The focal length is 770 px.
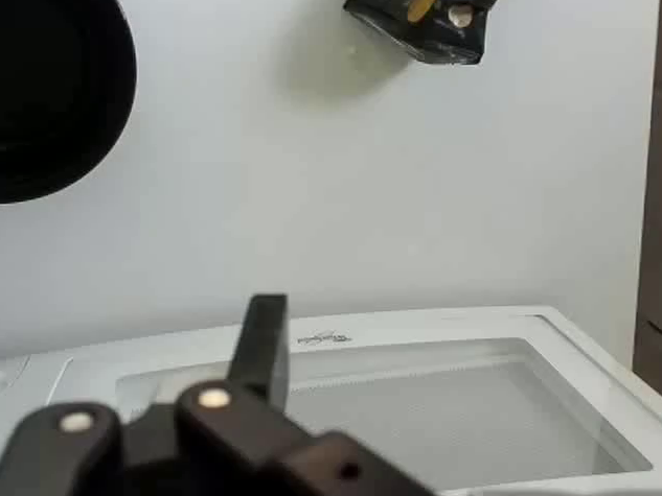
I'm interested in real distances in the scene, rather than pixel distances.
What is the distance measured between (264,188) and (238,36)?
11.5 centimetres

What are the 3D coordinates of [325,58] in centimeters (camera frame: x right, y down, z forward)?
(-0.4, -14.1, 56.9)

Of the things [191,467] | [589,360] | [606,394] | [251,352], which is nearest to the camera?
[191,467]

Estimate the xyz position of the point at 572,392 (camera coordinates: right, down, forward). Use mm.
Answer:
(172, 102, 542)

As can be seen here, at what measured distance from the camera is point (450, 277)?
0.648 metres

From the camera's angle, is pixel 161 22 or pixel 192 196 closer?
pixel 161 22

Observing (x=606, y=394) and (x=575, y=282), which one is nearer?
(x=606, y=394)

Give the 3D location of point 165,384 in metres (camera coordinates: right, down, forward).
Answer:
(-0.114, 0.095, 0.536)

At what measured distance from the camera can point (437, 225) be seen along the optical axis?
63.0 cm

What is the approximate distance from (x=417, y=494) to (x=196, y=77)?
1.653 ft

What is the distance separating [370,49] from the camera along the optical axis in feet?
1.880

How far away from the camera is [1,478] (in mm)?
97

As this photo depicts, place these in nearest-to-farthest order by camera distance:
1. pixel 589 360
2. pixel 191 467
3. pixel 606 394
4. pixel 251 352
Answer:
pixel 191 467 < pixel 251 352 < pixel 606 394 < pixel 589 360

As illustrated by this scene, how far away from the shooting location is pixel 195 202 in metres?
0.586

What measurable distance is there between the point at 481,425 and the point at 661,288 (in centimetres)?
63.5

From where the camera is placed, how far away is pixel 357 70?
0.576m

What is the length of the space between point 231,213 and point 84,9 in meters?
0.180

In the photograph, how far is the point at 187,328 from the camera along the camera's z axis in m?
0.618

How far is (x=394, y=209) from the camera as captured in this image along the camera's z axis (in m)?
0.618

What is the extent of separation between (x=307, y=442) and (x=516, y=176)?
22.03 inches

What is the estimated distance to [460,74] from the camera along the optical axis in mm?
592

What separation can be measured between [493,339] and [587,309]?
129 millimetres

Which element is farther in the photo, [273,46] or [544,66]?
[544,66]
